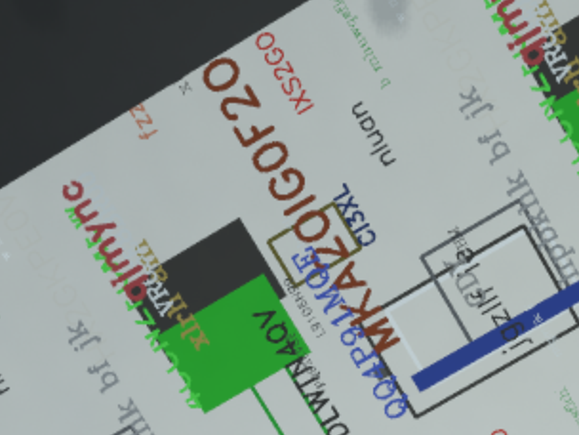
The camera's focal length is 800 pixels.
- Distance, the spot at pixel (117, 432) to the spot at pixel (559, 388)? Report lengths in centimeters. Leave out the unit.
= 11.7
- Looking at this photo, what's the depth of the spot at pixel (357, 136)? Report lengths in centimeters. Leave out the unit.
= 20.4
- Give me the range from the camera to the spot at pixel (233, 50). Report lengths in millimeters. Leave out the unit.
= 208
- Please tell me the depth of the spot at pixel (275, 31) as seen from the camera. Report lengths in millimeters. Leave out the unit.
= 206
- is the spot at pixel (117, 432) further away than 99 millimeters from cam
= yes
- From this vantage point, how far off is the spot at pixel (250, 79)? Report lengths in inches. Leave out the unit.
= 8.2
